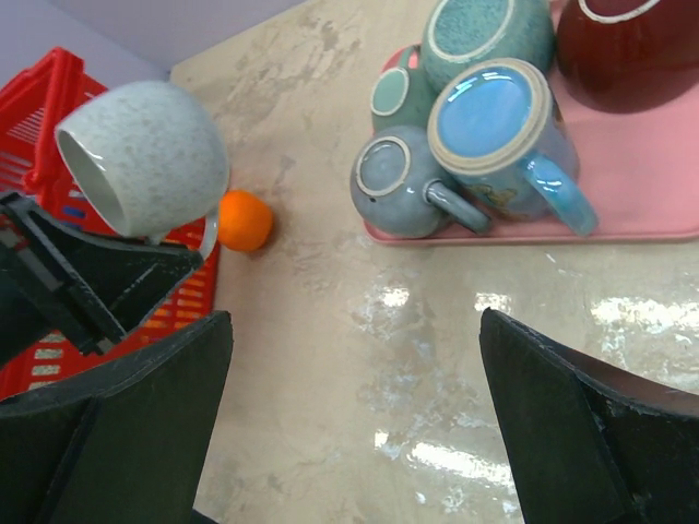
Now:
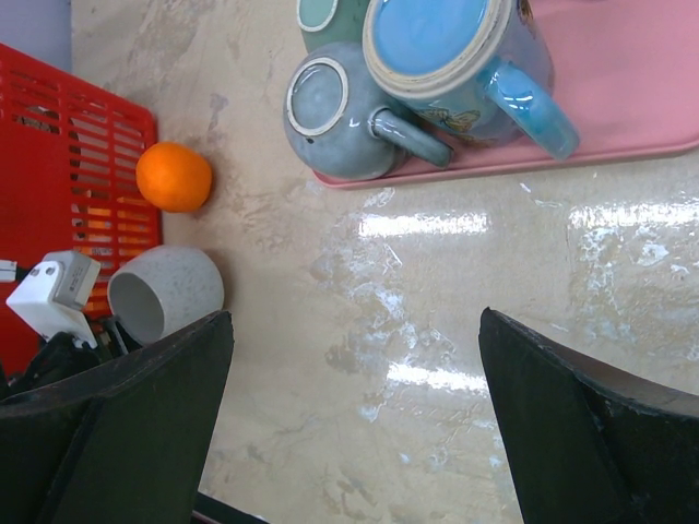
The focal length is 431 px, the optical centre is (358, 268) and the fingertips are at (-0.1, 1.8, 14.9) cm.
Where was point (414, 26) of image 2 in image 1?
[471, 120]
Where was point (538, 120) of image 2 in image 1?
[565, 201]
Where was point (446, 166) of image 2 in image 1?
[483, 233]
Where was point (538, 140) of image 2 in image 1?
[564, 216]
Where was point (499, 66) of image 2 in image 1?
[535, 156]
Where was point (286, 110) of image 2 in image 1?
[355, 174]
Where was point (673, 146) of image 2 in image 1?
[676, 234]
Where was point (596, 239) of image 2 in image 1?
[611, 307]
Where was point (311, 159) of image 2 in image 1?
[371, 215]
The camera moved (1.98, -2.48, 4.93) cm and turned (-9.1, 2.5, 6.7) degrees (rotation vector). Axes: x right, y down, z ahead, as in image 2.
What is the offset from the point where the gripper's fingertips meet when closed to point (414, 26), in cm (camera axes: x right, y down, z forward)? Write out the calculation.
In image 1: (471, 120)
Lens distortion: small
Corrected for the turn = (471, 120) rotated by (9.1, -2.5, -6.7) degrees = (435, 28)
Parallax in x = 435 - 414 = 21 px
Pixels from centre = 435 - 358 = 77 px
Depth = (focal length * move right - pixels from centre * move ahead) / parallax = (431 * 1.98 - 77 * 4.93) / 21 = (853.38 - 379.61) / 21 = 473.77 / 21 = 22.6 cm
Right of the camera ~ 3.0 cm
Down from the camera ~ -12.9 cm
From the fingertips = (right, down, depth) - fingertips = (3.0, -12.9, 22.6) - (-0.1, 1.8, 14.9) = (3.1, -14.7, 7.7) cm
Between the fingers? no
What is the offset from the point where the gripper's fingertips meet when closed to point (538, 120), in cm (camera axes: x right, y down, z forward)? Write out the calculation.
In image 1: (565, 201)
Lens distortion: small
Corrected for the turn = (565, 201) rotated by (9.1, -2.5, -6.7) degrees = (537, 107)
Parallax in y = 107 - 120 = -13 px
Pixels from centre = 107 - 268 = -161 px
Depth = (focal length * move down - pixels from centre * move ahead) / parallax = (431 * (-2.48) - (-161) * 4.93) / (-13) = (-1068.88 - (-793.73)) / (-13) = -275.15 / (-13) = 21.2 cm
Right of the camera = (x - centre x) * depth / focal length = (538 - 358) * 21.2 / 431 = 8.9 cm
Down from the camera = (y - centre y) * depth / focal length = (120 - 268) * 21.2 / 431 = -7.3 cm
From the fingertips = (right, down, depth) - fingertips = (8.9, -7.3, 21.2) - (-0.1, 1.8, 14.9) = (9.0, -9.1, 6.3) cm
Between the fingers? no
